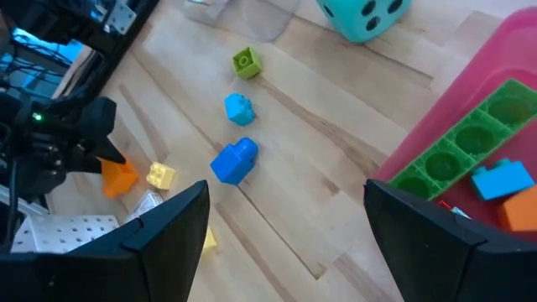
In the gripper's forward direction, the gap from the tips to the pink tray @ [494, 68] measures 16 centimetres.
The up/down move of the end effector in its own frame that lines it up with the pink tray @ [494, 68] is 4 centimetres up.
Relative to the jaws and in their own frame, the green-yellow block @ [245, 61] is 4 centimetres left, 4 centimetres up and 30 centimetres forward.
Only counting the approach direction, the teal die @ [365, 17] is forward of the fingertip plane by 20 centimetres.
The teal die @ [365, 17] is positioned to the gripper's right.
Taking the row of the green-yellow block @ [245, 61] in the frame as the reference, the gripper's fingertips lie below it.
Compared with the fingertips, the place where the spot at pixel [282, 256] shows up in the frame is lower.
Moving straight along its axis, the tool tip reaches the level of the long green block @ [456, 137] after 12 centimetres.
